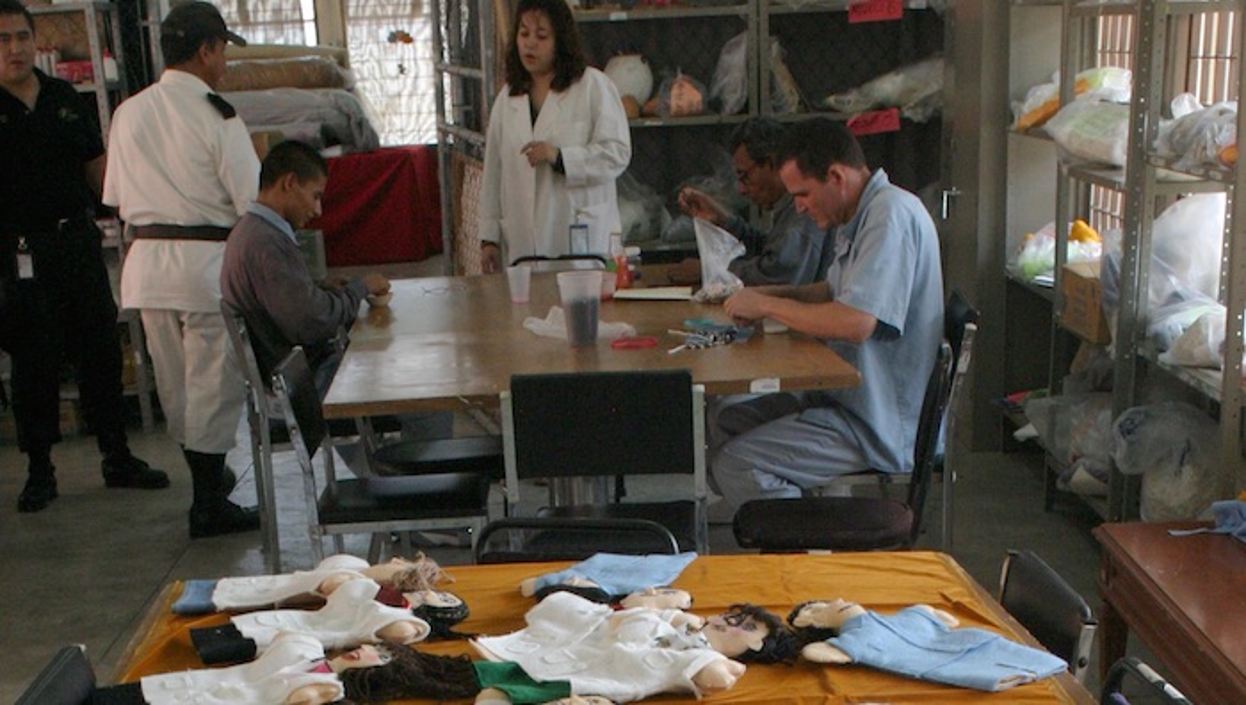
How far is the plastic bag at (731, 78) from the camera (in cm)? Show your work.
Edges: (733, 36), (732, 115)
Physical span: about 31.8 cm
Span in the image = sqrt((733 - 732)^2 + (115 - 36)^2) = 79 px
Focal length: about 1410 px
Depth = focal length * physical span / span in the image = 1410 * 31.8 / 79 = 567.6 cm
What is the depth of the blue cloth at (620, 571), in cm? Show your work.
Edges: (522, 591), (697, 555)
Physical span: about 27.4 cm
Span in the image = sqrt((697 - 522)^2 + (591 - 555)^2) = 179 px
Depth = focal length * physical span / span in the image = 1410 * 27.4 / 179 = 215.8 cm
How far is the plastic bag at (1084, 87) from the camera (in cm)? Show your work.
Edges: (1014, 112), (1131, 77)
Physical span: about 39.1 cm
Span in the image = sqrt((1131 - 1014)^2 + (112 - 77)^2) = 122 px
Depth = focal length * physical span / span in the image = 1410 * 39.1 / 122 = 451.9 cm
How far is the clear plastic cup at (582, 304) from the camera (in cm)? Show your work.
Edges: (579, 270), (579, 347)
Physical span: about 19.0 cm
Span in the image = 347 - 270 = 77 px
Depth = focal length * physical span / span in the image = 1410 * 19.0 / 77 = 347.9 cm
